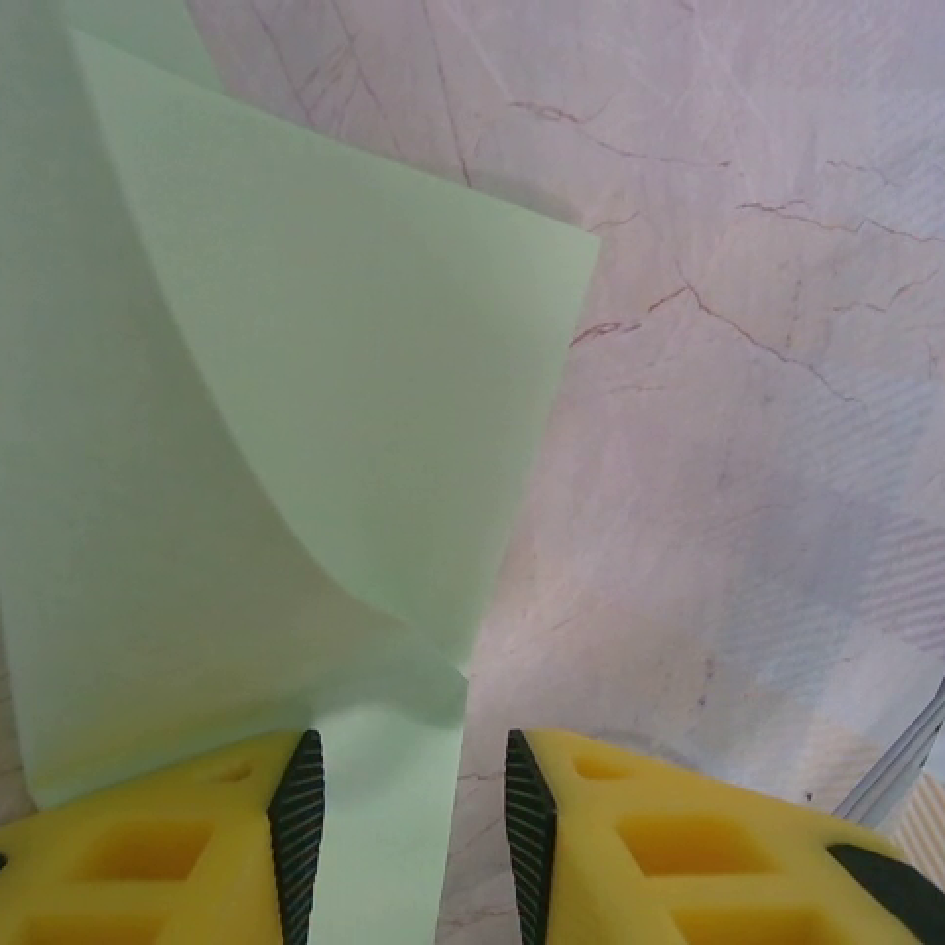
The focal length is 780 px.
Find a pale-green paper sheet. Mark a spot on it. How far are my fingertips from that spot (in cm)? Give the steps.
Where the fingertips would meet: at (410, 767), depth: about 9.3 cm
Pale-green paper sheet: at (243, 355), depth: about 6.9 cm
Ahead = object depth - fingertip depth = 6.9 - 9.3 = -2.4 cm
Right of the fingertips: about -1.5 cm
Down from the fingertips: about -4.6 cm
Distance = sqrt(ahead^2 + right^2 + down^2) = sqrt((-2.4)^2 + (-1.5)^2 + (-4.6)^2) = 5.4 cm
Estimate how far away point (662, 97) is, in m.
0.10
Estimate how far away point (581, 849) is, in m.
0.06
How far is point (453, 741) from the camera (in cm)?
11.4
